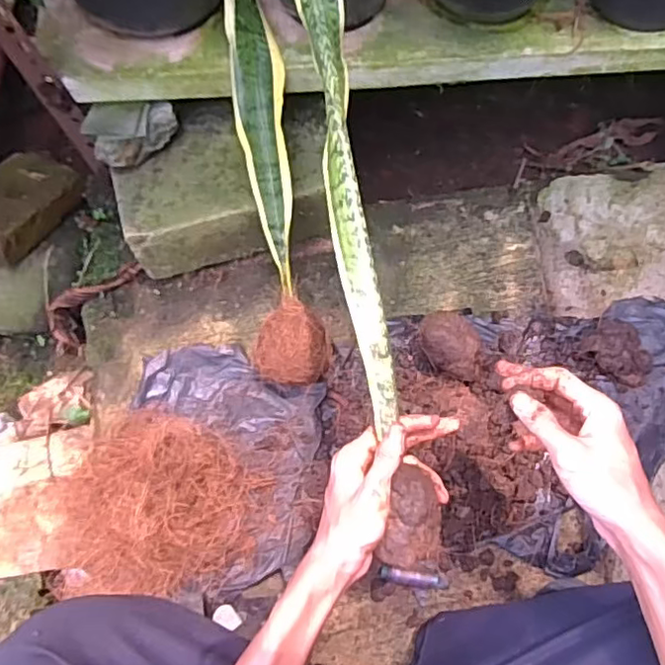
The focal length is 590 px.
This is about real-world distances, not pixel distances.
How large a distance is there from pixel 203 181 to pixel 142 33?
153 mm

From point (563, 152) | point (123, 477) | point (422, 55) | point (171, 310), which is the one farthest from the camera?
point (563, 152)

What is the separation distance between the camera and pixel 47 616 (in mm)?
429

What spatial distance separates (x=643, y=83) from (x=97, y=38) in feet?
2.501

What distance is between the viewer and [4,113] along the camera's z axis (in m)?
1.006

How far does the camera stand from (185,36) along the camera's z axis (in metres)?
0.729

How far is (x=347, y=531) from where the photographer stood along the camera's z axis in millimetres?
404

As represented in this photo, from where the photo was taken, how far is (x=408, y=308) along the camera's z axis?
72.3 cm

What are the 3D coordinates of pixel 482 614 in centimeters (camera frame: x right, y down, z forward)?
(14.3, 26.9, 52.2)

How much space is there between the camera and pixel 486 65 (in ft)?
2.231

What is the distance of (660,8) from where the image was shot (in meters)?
0.648

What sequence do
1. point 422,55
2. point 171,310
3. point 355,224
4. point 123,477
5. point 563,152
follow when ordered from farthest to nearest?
1. point 563,152
2. point 171,310
3. point 422,55
4. point 123,477
5. point 355,224

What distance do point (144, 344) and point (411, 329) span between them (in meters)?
0.317

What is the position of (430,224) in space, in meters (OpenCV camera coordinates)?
(0.131, -0.136, 0.770)

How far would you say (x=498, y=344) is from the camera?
674 mm

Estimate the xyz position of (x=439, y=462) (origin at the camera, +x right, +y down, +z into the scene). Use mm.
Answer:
(114, 139, 602)

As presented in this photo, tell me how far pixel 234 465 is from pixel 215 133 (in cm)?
41.0

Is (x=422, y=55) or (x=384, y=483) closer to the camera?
(x=384, y=483)

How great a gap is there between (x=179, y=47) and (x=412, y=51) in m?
0.257

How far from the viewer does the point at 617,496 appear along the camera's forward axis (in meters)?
0.345

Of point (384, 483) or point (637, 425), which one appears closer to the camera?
point (384, 483)

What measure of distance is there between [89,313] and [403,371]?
0.391 meters

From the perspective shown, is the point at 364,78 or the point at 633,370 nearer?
the point at 633,370
